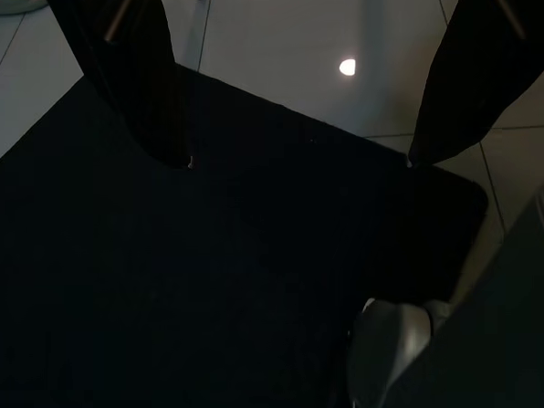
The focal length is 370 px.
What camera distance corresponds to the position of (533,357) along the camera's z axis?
100 mm

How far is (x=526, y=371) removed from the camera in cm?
10.5

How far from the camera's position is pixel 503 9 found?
7.1cm

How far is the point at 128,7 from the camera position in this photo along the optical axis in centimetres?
6.7

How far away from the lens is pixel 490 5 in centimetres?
7.3

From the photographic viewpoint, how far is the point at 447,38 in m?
0.091

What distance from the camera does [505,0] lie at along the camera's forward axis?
7.1 centimetres

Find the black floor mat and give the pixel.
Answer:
[159, 283]

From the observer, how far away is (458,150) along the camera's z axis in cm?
9.8
